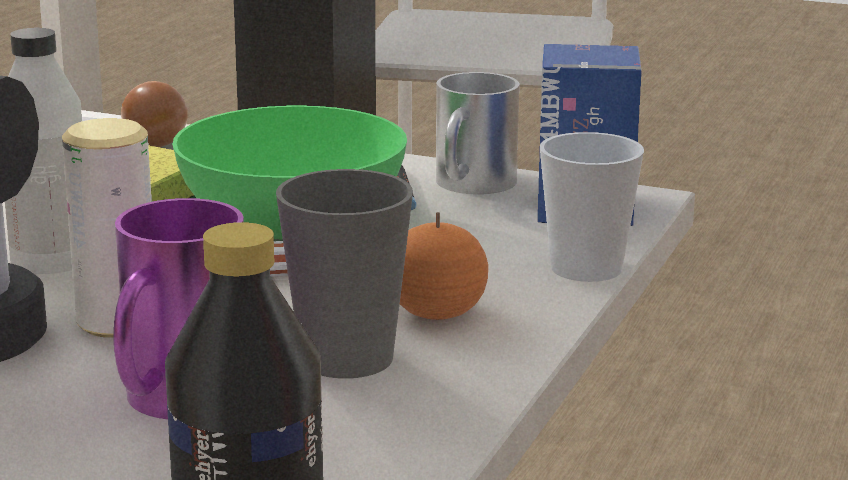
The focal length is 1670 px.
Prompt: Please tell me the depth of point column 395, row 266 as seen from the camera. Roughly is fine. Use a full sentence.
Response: From where the picture was taken, point column 395, row 266 is about 1.0 m away.

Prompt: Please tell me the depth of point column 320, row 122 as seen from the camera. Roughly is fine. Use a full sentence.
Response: From where the picture was taken, point column 320, row 122 is about 1.3 m away.

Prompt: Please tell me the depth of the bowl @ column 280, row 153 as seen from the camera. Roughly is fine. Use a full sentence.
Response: From where the picture was taken, the bowl @ column 280, row 153 is about 1.3 m away.

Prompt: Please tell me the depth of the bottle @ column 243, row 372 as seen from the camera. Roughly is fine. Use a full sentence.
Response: From where the picture was taken, the bottle @ column 243, row 372 is about 0.7 m away.

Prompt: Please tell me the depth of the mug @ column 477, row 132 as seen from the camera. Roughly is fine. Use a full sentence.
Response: From where the picture was taken, the mug @ column 477, row 132 is about 1.3 m away.

